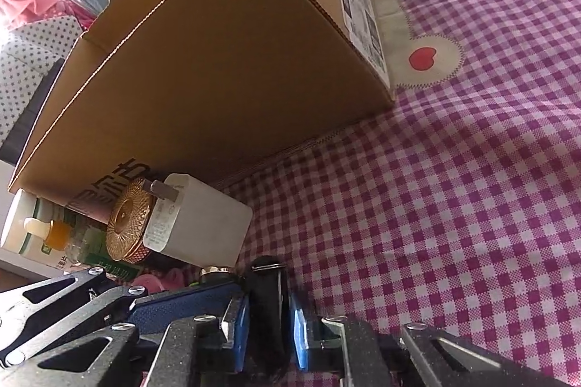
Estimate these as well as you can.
> To spot the white charger near the end of an edge-to-edge sweep of the photo, should the sweep begin at the right or left edge? Answer in JSON.
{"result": "right"}
> If this photo were rotated 90 degrees counterclockwise, would the white charger end up nearer the bottom or top? Answer in JSON.
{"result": "bottom"}
